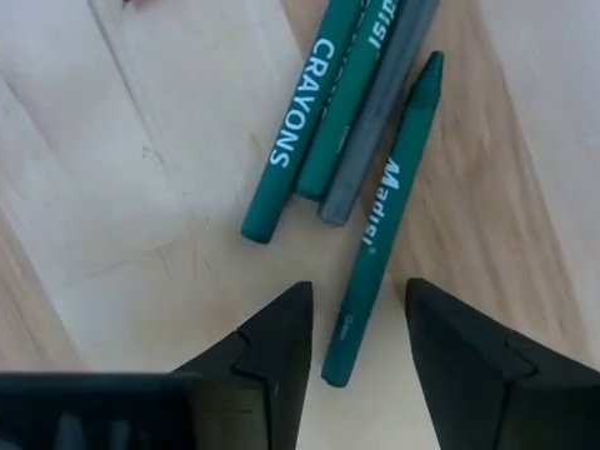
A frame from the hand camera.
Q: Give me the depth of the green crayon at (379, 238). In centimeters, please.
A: 10.2 centimeters from the camera.
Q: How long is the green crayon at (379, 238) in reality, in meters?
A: Approximately 0.089 meters.
